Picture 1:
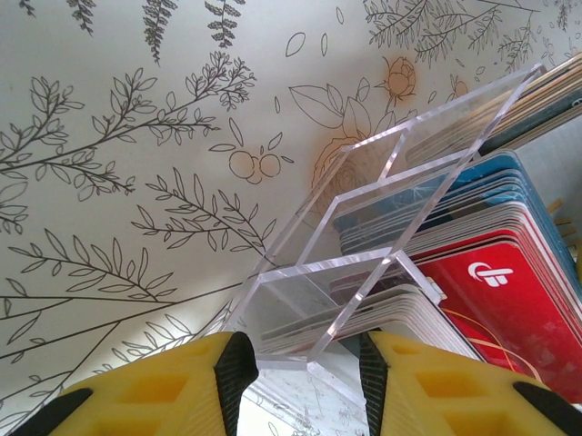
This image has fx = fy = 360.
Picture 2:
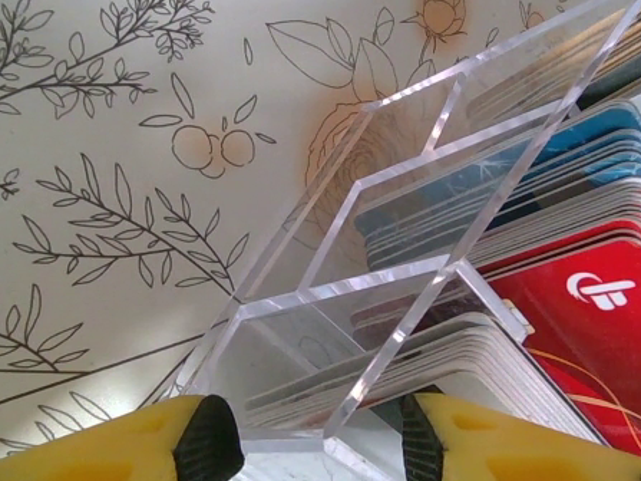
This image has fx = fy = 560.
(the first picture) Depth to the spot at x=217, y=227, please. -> approx. 11.4 cm
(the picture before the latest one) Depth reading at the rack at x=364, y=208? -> approx. 11.0 cm
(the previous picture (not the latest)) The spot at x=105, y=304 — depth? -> approx. 9.8 cm
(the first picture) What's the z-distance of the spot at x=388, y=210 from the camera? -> approx. 9.9 cm
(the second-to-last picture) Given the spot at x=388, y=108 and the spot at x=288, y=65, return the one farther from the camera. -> the spot at x=388, y=108
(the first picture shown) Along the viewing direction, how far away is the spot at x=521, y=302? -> approx. 9.1 cm
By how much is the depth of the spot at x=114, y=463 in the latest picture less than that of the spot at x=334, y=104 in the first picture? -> 6.9 cm
